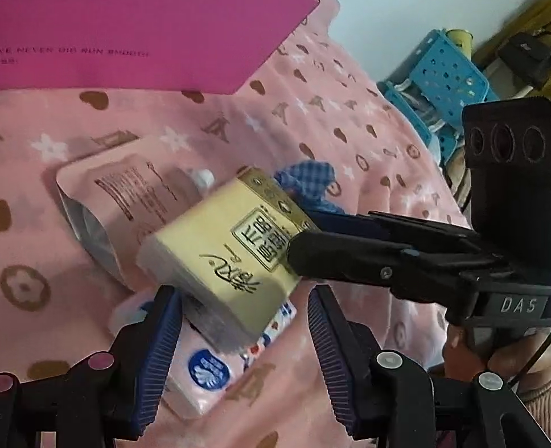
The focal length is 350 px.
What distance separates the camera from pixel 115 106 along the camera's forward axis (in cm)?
18.3

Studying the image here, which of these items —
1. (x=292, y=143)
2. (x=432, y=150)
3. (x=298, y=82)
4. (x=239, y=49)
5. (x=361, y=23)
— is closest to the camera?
(x=239, y=49)

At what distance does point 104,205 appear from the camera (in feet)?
0.429

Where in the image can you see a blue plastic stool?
(443,77)

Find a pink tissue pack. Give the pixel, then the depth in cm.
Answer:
[204, 367], 12.0 cm

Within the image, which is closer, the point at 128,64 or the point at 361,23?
the point at 128,64

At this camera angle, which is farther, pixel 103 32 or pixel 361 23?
pixel 361 23

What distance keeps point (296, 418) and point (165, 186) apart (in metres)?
0.133

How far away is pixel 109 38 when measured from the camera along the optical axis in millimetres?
150

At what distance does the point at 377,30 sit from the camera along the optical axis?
0.664 metres

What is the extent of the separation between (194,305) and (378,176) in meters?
0.261

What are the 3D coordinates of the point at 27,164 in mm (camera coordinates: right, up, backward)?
(-116, 26, -133)

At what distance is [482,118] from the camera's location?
15.6cm

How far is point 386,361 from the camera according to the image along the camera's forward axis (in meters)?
0.077

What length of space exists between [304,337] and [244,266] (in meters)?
0.080

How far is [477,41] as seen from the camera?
2.960 ft

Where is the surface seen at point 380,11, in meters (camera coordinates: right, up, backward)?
(0.225, 0.428, -0.601)

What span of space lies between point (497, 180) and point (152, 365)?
0.173 metres

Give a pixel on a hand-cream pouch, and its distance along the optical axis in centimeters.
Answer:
[120, 190], 14.3 centimeters

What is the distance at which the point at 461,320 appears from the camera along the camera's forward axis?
0.116 m
